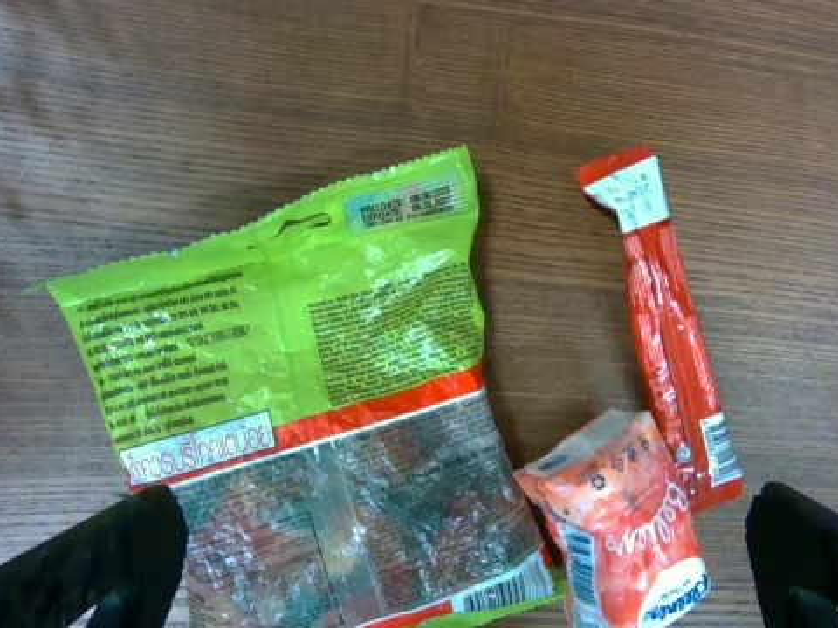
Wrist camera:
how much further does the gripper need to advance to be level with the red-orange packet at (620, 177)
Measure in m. The red-orange packet at (620, 177): 0.150 m.
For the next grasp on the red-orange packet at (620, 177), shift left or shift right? Hmm, right.
